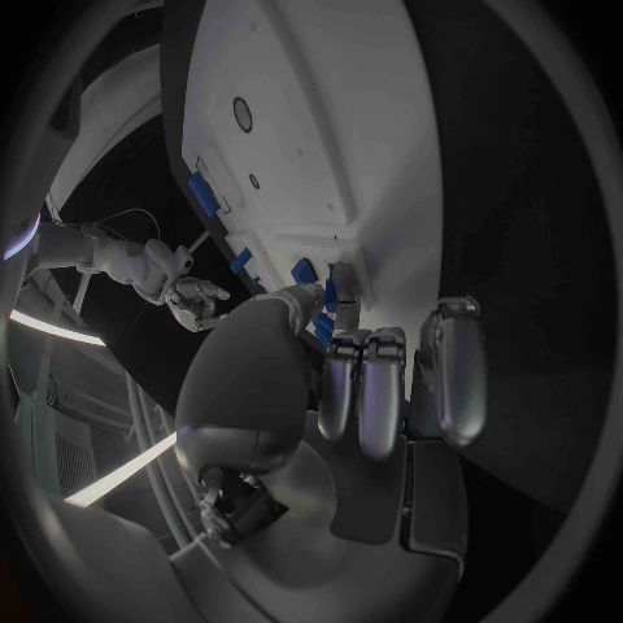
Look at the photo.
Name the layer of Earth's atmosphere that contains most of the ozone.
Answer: The stratosphere
For this photo, is the spot at pixel (157, 352) or the point seen at (304, 271) closer to the camera?
Answer: point seen at (304, 271)
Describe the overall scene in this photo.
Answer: A grey robotic hand with metallic fingers fills the lower part of a round, fisheye-style view. Beyond it is a large pale panel with several blue pieces along one side. Another robotic arm and hand can be seen on the left, with bright strips of light below it.
Measure the straight-line distance from the spot at pixel (155, 284) to the point seen at (304, 271). Use cm. Leave out the unit.
Answer: 40.6
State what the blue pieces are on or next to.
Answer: The blue pieces are on or beside the large pale panel.
